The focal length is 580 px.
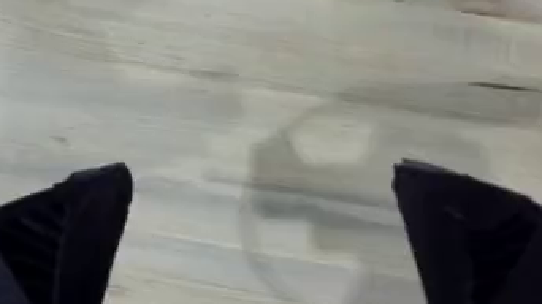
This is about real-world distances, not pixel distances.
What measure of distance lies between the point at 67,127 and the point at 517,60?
0.399 meters

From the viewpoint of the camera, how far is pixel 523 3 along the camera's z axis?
499 mm

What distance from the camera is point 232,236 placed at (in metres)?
0.519

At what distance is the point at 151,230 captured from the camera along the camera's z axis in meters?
0.521

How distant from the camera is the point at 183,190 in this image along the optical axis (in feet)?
1.698

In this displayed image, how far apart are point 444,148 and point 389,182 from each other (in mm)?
57

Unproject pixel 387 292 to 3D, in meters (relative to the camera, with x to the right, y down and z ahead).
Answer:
(0.103, 0.124, 0.519)

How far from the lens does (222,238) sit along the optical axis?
52.0cm

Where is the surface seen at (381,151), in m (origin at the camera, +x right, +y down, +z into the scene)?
(0.096, -0.001, 0.511)

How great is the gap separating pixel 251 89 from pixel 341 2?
0.109m

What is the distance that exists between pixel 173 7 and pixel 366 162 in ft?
0.717

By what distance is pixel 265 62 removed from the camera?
1.667ft

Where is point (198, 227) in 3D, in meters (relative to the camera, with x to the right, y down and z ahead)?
(-0.065, 0.067, 0.519)

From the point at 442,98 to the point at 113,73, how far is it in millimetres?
291

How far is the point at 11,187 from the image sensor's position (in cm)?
52.3

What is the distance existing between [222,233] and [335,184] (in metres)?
0.109

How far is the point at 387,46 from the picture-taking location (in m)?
0.504

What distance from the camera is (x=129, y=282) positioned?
525mm
